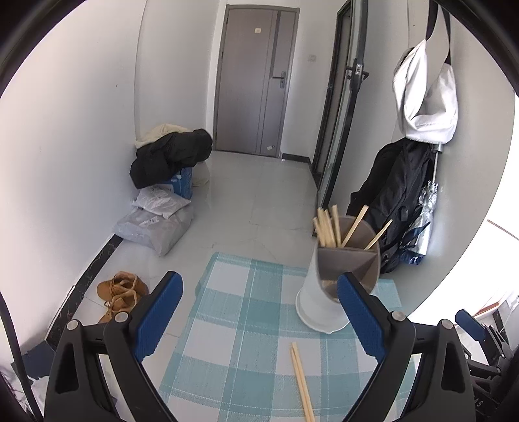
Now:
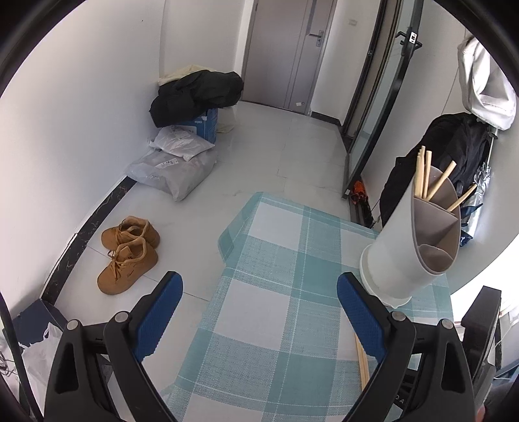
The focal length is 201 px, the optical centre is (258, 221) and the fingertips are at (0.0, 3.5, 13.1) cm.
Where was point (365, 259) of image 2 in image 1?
[298, 298]
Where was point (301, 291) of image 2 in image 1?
[246, 325]
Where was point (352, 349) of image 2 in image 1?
[289, 366]
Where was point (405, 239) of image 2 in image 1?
[315, 283]
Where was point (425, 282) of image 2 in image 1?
[340, 313]
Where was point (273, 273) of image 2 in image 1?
[224, 314]
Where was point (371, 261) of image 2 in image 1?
[302, 300]
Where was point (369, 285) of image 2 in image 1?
[302, 317]
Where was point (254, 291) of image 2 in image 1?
[210, 326]
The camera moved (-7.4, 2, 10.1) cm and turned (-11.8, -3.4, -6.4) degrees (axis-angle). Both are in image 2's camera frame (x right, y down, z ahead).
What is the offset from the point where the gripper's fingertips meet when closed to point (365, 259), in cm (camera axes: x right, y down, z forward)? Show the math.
In image 1: (298, 298)
Lens distortion: too large to triangulate
Depth by eye ≈ 26.3 cm
Right of the camera ≈ 15.8 cm
Down from the camera ≈ 5.7 cm
From the fingertips = (right, down, depth) − fingertips = (15.8, 5.7, 26.3) − (0.0, 3.5, 13.1) = (15.8, 2.2, 13.2) cm
Between the fingers? no
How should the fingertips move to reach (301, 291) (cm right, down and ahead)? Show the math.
In image 1: (246, 325)
Lens distortion: too large to triangulate
Depth by eye ≈ 24.0 cm
Right of the camera ≈ 5.5 cm
Down from the camera ≈ 8.9 cm
From the fingertips = (right, down, depth) − fingertips = (5.5, 8.9, 24.0) − (0.0, 3.5, 13.1) = (5.5, 5.4, 10.9) cm
Between the fingers? no
